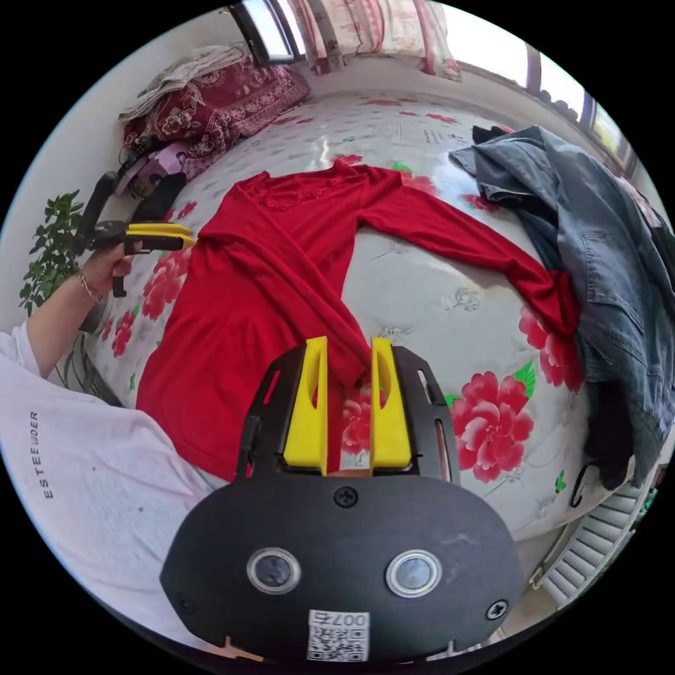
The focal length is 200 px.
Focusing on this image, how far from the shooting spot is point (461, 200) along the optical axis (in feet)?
0.911

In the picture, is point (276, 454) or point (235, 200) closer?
point (276, 454)

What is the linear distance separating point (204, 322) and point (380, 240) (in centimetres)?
30.7

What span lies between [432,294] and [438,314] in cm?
2.9

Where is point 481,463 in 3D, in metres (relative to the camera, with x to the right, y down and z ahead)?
(0.174, 0.142, 0.172)

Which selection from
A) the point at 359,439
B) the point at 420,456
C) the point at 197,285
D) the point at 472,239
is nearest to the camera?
the point at 420,456

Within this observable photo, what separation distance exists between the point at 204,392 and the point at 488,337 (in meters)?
0.396

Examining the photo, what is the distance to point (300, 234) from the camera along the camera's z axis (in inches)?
11.53

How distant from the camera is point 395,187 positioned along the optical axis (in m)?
0.297

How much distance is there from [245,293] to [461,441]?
13.97 inches

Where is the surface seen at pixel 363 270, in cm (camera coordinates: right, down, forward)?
(3.7, -10.4, 26.2)

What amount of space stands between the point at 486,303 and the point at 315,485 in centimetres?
29.1

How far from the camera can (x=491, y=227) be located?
25.2 cm

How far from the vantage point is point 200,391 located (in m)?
0.244

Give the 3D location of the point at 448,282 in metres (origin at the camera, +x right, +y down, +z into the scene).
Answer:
(0.155, -0.086, 0.238)

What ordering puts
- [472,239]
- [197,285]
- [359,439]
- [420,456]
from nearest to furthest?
[420,456], [359,439], [472,239], [197,285]

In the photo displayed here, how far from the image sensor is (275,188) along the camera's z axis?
0.352 metres

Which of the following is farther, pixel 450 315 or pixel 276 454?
pixel 450 315

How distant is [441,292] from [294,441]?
25.3 centimetres

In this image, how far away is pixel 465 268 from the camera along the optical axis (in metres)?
0.238

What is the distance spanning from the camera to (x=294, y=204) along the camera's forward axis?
1.066 ft

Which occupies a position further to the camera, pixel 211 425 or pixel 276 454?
pixel 211 425

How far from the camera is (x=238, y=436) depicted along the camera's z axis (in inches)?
8.62
